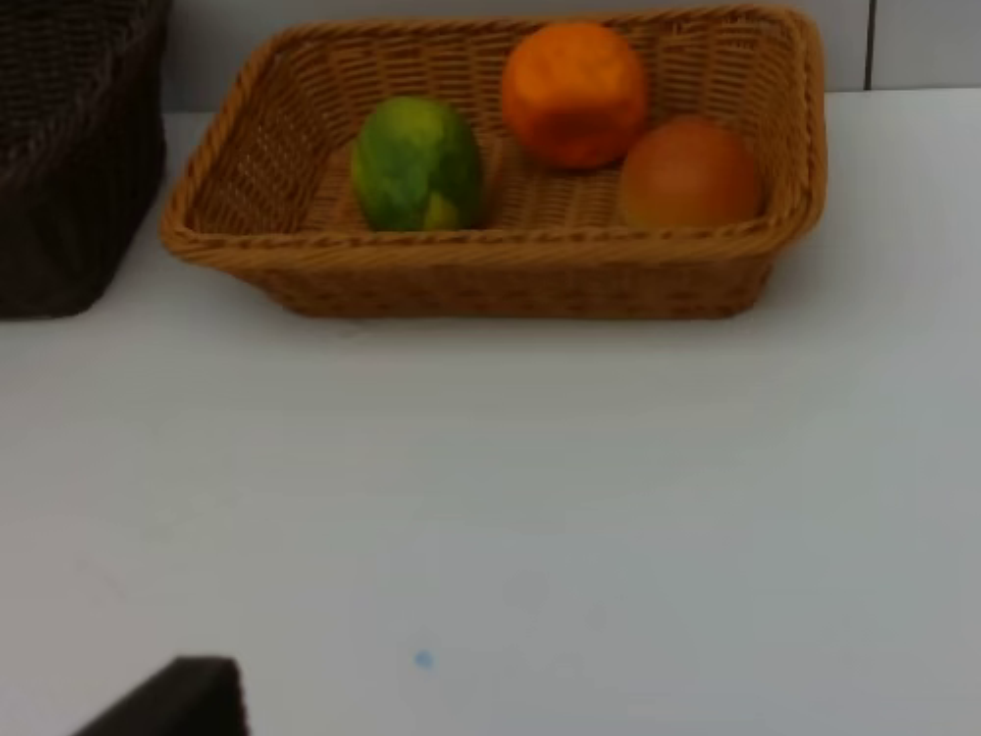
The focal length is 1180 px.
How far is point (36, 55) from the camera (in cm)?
61.5
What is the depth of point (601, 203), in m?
0.60
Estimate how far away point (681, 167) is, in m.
0.53
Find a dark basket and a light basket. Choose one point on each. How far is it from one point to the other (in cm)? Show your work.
Dark basket: at (69, 144), depth: about 51.9 cm
Light basket: at (491, 269), depth: about 49.4 cm
Difference in the image plane: about 19.4 cm
Depth difference = 51.9 - 49.4 = 2.5 cm
Total distance = sqrt(difference in the image plane^2 + depth difference^2) = sqrt(19.4^2 + 2.5^2) = 19.6 cm
